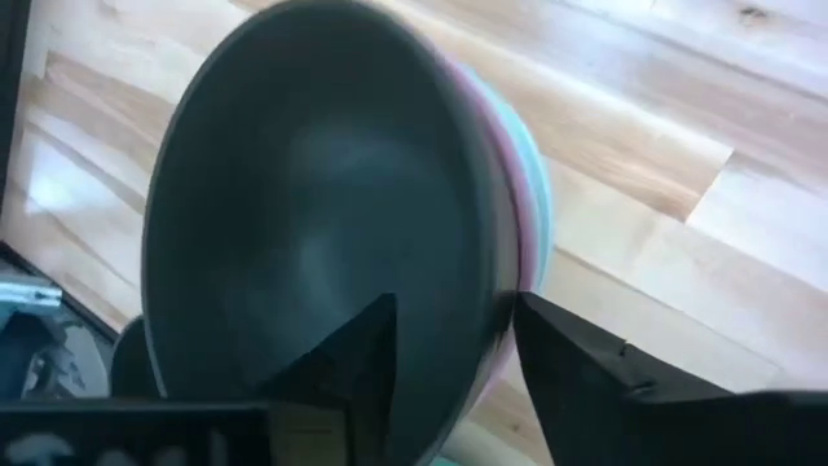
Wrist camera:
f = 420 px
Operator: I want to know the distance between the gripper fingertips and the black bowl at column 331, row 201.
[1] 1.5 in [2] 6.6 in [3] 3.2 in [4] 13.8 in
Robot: [3]
